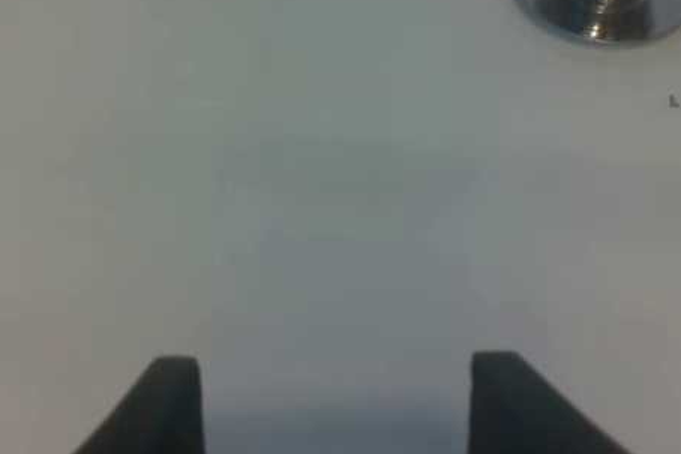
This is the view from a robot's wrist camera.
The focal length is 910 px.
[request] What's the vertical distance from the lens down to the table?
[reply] 29.0 cm
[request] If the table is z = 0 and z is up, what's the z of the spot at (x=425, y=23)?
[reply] 0.0 cm
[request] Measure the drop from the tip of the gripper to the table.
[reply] 17.1 cm
